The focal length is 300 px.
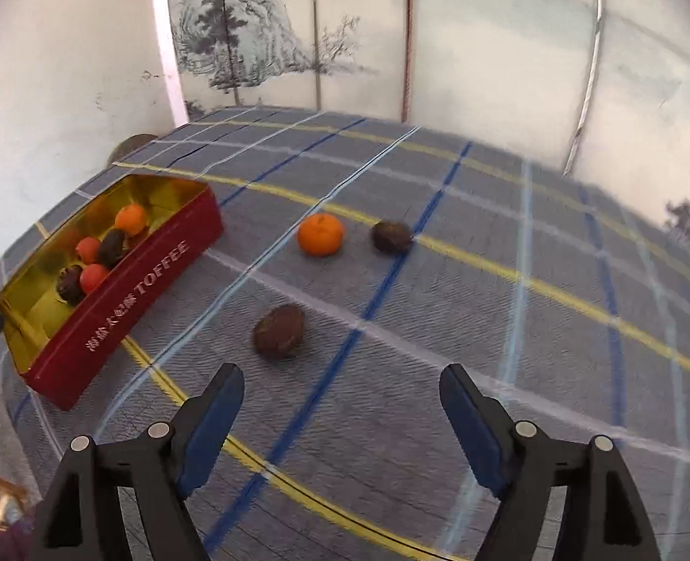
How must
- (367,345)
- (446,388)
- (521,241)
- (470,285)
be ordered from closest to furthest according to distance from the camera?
(446,388) < (367,345) < (470,285) < (521,241)

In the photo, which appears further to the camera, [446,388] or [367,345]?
[367,345]

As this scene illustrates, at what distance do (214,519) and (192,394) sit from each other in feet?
0.263

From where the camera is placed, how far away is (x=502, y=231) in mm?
275

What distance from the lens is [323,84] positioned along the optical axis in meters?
1.006

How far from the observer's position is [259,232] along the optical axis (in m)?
0.275

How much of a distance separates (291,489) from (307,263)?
6.60 inches

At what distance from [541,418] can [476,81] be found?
0.799m

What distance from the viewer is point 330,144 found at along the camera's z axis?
1.400 feet

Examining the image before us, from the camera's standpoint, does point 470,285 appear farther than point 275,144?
No

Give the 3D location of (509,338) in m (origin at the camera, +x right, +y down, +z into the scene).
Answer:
(0.116, 0.040, 0.189)

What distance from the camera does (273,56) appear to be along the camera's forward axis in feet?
3.339

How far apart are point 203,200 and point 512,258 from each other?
0.281m

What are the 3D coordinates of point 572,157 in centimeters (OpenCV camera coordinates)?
(60.1, -33.0, 58.7)

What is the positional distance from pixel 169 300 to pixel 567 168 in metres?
0.901

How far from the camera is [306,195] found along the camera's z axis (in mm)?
318

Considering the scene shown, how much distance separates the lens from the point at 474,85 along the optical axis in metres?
0.628

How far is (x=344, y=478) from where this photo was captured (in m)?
0.132

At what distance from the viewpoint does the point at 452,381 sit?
0.097m

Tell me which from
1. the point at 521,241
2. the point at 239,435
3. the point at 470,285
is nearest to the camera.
the point at 239,435

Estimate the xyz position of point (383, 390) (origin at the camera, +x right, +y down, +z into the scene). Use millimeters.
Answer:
(22, 64, 168)

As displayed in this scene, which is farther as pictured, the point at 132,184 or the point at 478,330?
the point at 132,184

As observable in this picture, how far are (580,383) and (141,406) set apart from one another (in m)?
0.297
